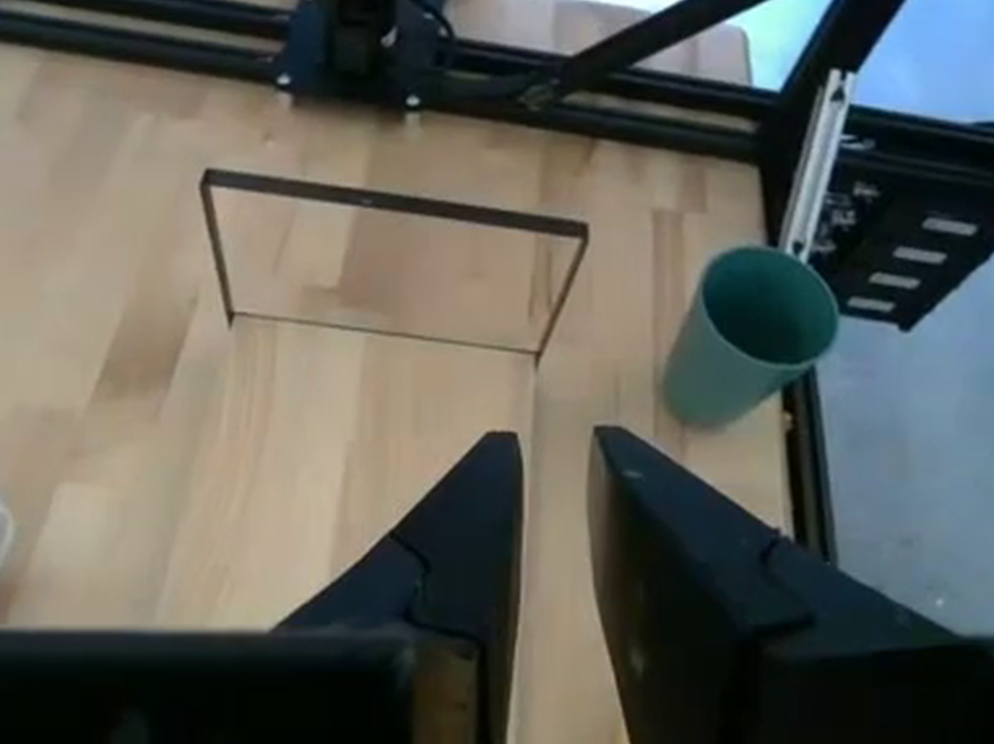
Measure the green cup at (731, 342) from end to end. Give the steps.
Physical size ≈ 13.1 cm
Endpoints: (669, 405), (809, 265)
Size in pixels = √((809 - 669)² + (405 - 265)²) = 198 px
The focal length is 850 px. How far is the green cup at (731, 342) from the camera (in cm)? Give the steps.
Depth = focal length × physical size / size in pixels = 850 × 13.1 / 198 = 56.2 cm
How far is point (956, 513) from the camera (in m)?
1.58
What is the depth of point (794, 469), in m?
0.59
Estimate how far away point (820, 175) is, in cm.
67.0
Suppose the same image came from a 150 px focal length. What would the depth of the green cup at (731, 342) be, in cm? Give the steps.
Depth = focal length × physical size / size in pixels = 150 × 13.1 / 198 = 9.9 cm
